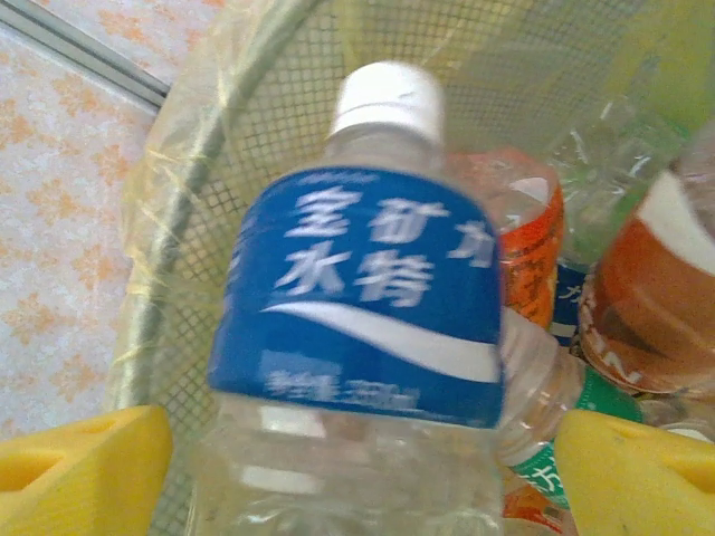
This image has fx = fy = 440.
### How far am I from the blue-labelled bottle @ <362, 324>, measured at the fingertips? No need to be exact.
About 3cm straight-line.

